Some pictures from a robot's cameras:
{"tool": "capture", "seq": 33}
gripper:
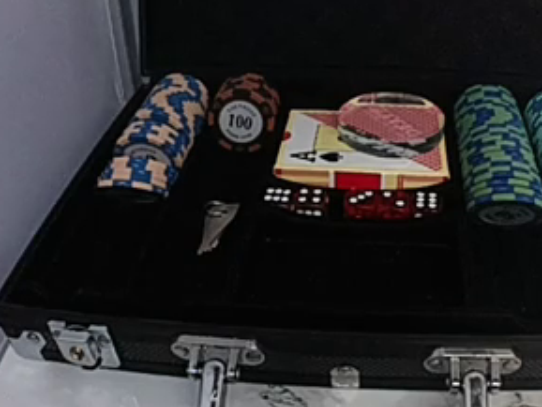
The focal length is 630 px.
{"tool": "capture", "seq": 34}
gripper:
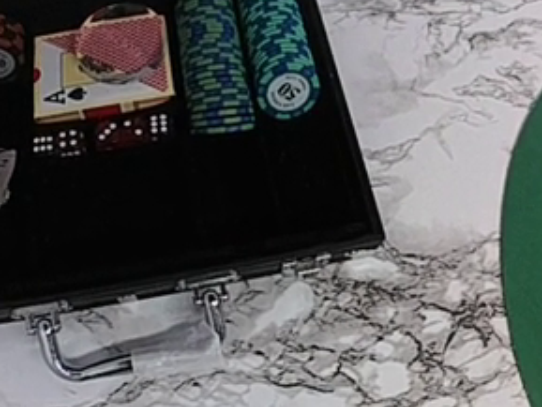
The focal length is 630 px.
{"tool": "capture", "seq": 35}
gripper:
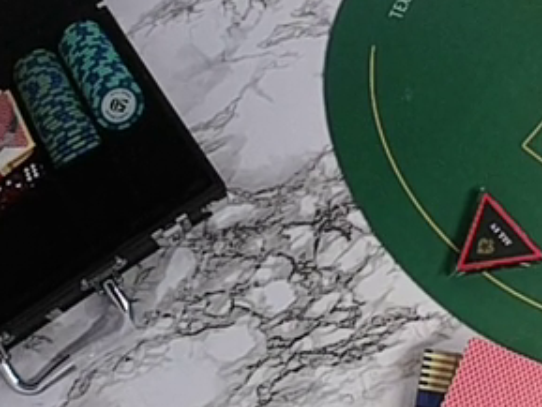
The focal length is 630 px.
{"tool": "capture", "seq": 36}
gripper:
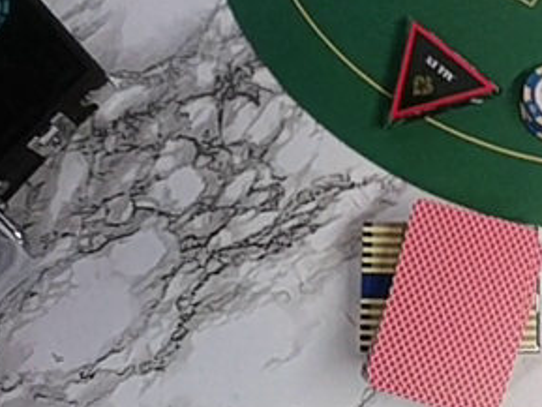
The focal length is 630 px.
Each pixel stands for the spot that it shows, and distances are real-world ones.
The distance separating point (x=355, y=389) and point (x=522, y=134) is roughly 0.165 m.
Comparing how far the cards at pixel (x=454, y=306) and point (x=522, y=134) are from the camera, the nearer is the cards at pixel (x=454, y=306).
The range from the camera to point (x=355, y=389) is 0.315 m.
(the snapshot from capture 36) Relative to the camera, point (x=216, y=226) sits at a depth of 0.344 m.
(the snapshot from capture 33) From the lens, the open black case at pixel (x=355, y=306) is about 0.262 m away.
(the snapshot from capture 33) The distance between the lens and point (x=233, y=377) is 0.238 m.
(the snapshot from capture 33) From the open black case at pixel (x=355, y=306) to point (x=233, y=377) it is 0.061 m.
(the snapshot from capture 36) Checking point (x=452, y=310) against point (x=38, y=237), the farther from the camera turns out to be point (x=38, y=237).
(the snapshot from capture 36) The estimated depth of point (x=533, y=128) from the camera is 0.323 m.
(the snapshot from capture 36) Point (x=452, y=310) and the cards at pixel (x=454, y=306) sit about 0.002 m from each other.
